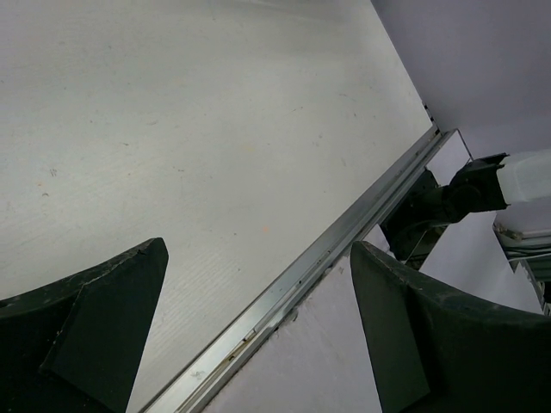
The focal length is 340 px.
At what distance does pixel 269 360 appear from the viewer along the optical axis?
354 mm

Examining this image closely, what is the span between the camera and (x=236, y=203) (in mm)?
373

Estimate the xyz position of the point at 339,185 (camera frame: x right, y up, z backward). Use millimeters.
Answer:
(100, 34, -479)

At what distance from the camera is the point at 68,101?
0.29 m

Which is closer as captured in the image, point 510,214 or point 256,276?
point 256,276

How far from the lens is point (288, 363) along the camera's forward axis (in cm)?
36.8

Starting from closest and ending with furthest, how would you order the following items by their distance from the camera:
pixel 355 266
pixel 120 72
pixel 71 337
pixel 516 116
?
pixel 71 337
pixel 355 266
pixel 120 72
pixel 516 116

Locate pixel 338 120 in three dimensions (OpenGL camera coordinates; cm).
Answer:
(10.5, 13.5, -51.0)

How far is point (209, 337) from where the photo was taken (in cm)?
32.3

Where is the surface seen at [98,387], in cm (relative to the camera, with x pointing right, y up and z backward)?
(-4.8, -5.0, -9.4)

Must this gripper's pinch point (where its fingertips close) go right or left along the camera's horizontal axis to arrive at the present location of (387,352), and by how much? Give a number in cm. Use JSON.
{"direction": "right", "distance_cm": 4.2}

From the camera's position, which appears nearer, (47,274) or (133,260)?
(133,260)

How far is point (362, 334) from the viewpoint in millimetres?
443

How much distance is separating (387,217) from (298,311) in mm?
228

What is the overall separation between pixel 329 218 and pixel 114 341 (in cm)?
37.4

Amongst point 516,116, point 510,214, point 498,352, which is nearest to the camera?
point 498,352

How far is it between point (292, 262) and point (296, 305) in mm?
50

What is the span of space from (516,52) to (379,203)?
40.2cm

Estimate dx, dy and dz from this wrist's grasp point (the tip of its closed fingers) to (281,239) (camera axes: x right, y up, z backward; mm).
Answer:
(21, -18, -249)

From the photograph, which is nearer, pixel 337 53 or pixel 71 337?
pixel 71 337

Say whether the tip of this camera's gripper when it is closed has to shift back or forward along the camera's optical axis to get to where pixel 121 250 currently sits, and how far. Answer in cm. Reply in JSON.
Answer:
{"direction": "forward", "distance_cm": 14.4}

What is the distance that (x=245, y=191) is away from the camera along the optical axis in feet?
1.26

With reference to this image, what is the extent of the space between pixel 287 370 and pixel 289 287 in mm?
88

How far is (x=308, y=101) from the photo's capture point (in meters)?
0.48

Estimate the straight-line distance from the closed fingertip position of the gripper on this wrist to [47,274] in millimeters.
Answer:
201

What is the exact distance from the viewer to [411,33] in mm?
694
